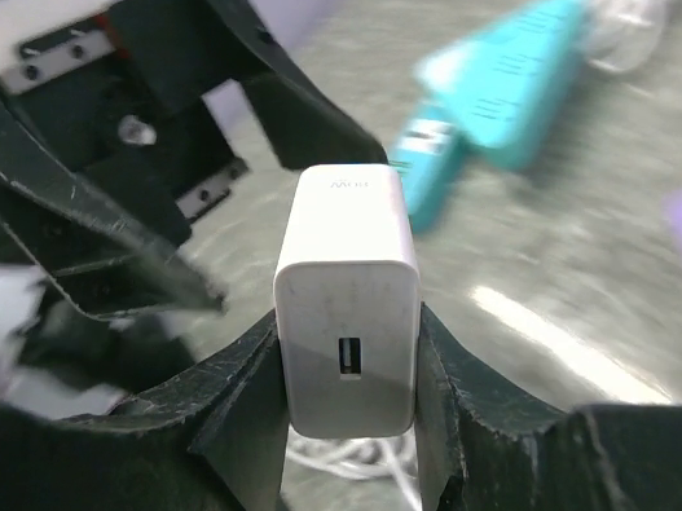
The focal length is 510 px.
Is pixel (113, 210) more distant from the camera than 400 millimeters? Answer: No
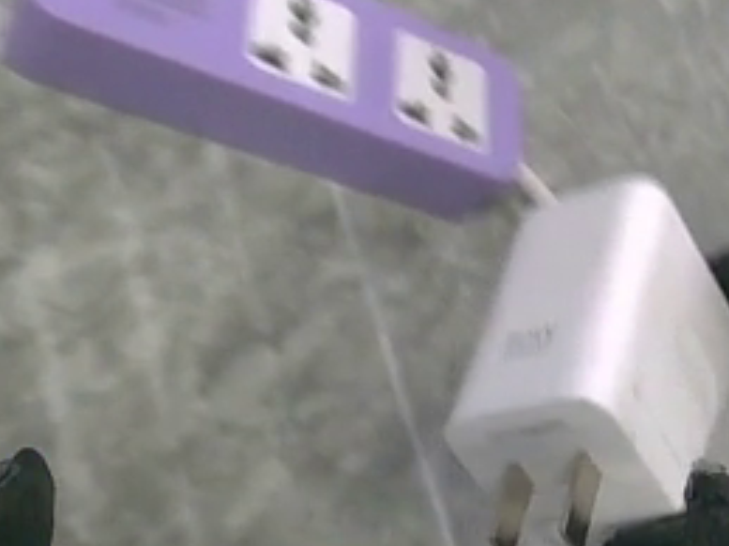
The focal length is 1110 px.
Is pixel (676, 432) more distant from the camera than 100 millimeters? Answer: Yes
